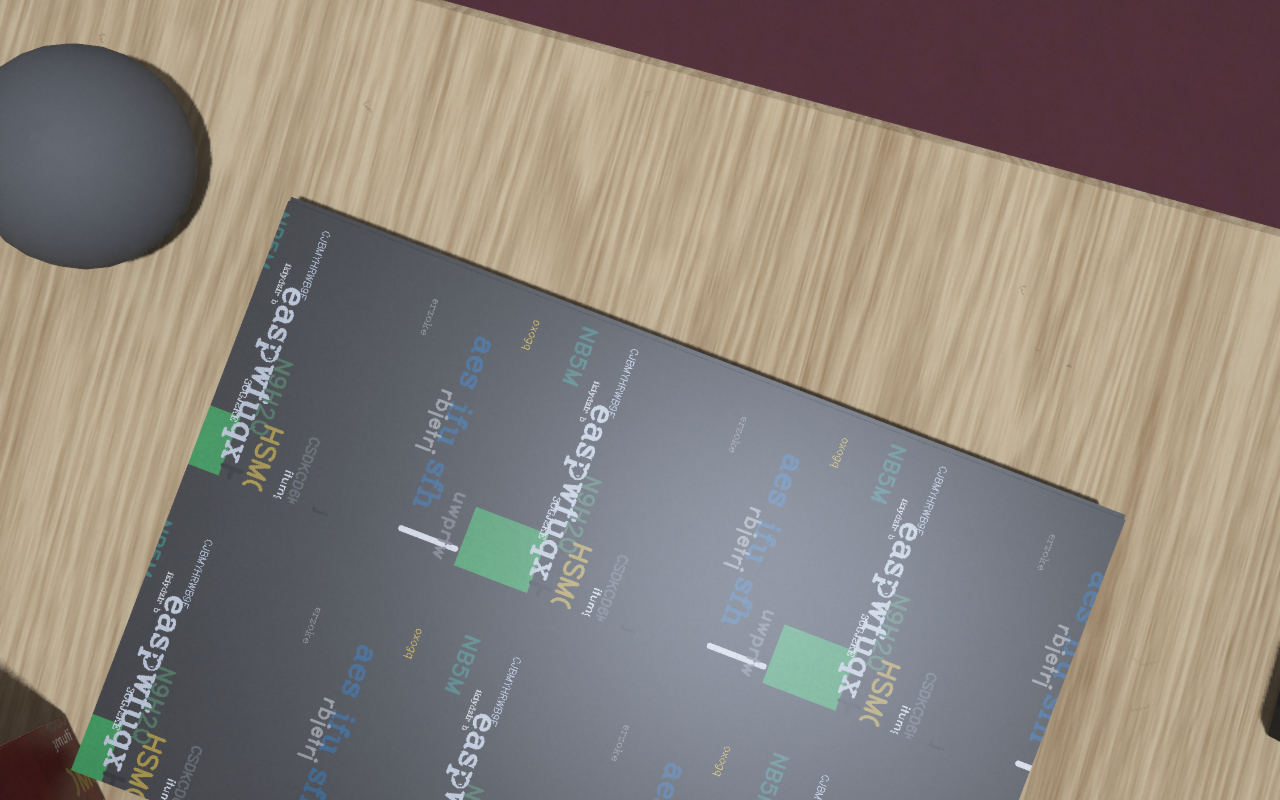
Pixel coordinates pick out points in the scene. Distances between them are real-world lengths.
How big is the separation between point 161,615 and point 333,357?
0.200ft

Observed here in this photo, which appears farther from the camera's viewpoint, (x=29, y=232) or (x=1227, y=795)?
(x=1227, y=795)

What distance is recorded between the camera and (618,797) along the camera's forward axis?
29.1 centimetres

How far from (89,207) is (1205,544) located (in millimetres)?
230

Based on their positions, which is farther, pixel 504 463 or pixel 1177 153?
pixel 1177 153

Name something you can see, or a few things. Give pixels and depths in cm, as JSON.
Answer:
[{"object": "book", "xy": [571, 567], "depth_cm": 29.1}]

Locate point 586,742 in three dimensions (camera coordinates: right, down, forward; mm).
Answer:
(-10, 67, 291)

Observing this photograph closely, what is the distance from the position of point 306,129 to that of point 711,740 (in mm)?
149

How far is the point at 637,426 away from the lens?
29.1cm

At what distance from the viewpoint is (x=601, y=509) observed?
291 millimetres

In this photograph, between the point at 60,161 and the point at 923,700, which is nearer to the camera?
the point at 60,161

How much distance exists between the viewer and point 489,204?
1.007 ft

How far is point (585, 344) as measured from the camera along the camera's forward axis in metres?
0.29

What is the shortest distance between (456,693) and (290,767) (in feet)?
0.12

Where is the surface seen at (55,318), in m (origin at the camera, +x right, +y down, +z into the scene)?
(-0.121, -0.017, 0.307)

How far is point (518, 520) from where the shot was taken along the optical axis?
0.29 m

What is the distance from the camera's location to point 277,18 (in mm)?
307

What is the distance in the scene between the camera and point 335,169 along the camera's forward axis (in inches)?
12.09
